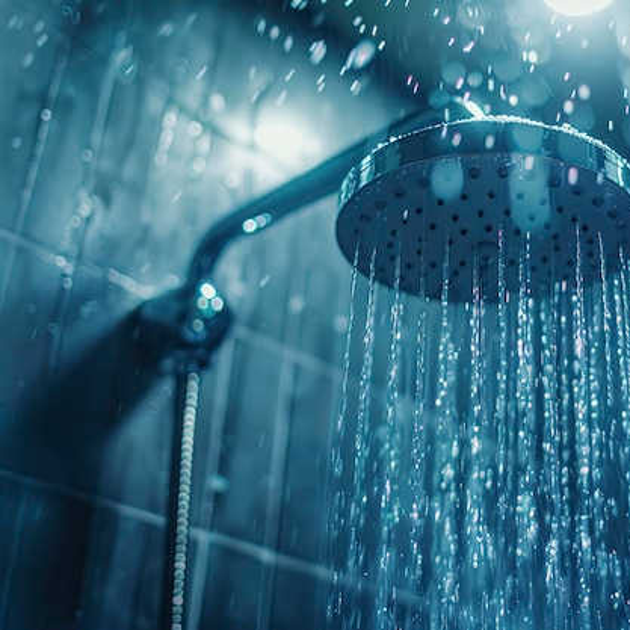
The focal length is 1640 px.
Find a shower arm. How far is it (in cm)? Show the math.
Pixel: (200, 302)
Edge pixels: (139, 354), (460, 100)
Apparent size = √((460 − 139)² + (354 − 100)²) = 409 px
Real size ≈ 31.1 cm
Depth = focal length × real size ÷ apparent size = 1640 × 31.1 ÷ 409 = 124.7 cm
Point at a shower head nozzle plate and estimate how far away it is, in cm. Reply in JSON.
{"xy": [490, 210], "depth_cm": 102.0}
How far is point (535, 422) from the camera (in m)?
1.56
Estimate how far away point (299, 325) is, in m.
1.41
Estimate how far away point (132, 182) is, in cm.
129.3
